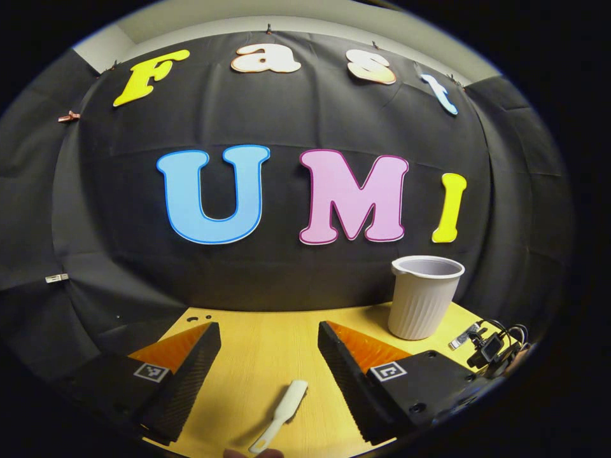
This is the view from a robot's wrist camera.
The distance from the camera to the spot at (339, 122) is 0.518 metres.
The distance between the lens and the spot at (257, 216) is 0.536 metres.
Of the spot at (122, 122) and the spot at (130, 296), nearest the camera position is the spot at (122, 122).
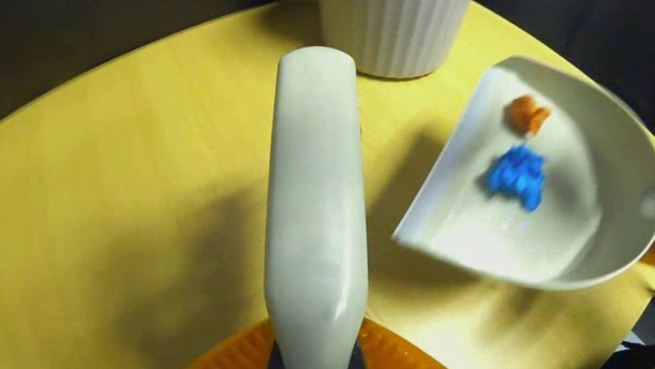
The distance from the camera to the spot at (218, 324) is 0.252 metres.
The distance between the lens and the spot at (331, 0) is 0.335 metres.
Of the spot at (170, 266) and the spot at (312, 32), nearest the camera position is the spot at (170, 266).
